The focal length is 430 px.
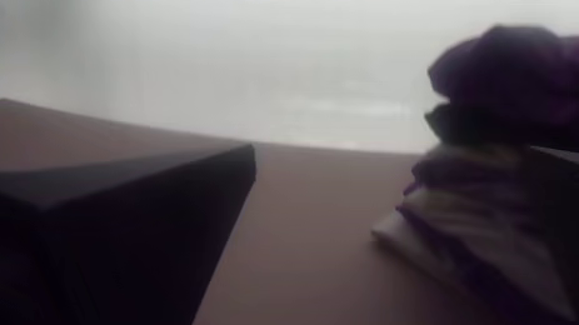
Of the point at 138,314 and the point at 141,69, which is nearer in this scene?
the point at 138,314

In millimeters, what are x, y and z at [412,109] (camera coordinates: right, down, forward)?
(199, -85, 676)

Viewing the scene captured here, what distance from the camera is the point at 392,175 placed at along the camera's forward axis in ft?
1.699

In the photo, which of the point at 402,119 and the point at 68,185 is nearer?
the point at 68,185

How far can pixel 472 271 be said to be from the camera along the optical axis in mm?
284

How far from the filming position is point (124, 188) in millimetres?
60

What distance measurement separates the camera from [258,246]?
1.317 ft

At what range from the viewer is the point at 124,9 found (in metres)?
0.793

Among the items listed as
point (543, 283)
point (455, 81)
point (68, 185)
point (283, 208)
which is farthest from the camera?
point (283, 208)

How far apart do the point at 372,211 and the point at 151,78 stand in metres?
0.568

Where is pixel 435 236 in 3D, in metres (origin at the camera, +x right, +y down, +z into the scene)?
(0.112, 0.063, 0.328)

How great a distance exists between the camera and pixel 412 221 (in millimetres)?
365

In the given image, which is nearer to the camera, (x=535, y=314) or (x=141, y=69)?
(x=535, y=314)

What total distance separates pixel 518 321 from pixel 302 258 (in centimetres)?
19.2

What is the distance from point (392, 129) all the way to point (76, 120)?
1.860 ft

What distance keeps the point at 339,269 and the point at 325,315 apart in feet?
0.190

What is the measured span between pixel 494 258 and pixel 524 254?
0.084 feet

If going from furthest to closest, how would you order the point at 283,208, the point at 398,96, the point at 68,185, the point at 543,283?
the point at 398,96, the point at 283,208, the point at 543,283, the point at 68,185

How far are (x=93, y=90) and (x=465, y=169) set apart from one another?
853 mm

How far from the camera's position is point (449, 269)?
320mm

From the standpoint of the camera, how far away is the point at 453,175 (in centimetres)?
29.2

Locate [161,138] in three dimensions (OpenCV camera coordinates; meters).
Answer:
(-0.202, -0.029, 0.660)

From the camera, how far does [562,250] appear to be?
0.079 metres
